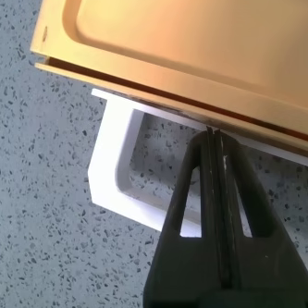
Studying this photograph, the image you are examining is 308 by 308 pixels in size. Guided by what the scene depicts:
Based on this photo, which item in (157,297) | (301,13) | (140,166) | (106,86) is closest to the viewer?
(157,297)

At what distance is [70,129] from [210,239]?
15.6cm

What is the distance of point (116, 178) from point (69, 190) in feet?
0.229

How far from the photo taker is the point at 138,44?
10.7cm

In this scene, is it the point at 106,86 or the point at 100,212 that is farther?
the point at 100,212

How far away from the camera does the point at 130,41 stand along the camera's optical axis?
0.108m

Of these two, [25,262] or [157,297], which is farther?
[25,262]

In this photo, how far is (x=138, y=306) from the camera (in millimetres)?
195

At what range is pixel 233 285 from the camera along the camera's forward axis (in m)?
0.062

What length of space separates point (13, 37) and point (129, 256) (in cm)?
17.0

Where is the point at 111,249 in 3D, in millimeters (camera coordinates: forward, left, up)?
(200, 27, -62)

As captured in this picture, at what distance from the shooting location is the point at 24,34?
21.7 cm

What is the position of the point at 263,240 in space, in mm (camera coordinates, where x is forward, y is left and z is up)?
(71, -27, -21)

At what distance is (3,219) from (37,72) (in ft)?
0.355

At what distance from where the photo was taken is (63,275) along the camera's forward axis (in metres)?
0.214

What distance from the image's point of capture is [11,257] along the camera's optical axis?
9.00 inches

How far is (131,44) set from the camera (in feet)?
0.355
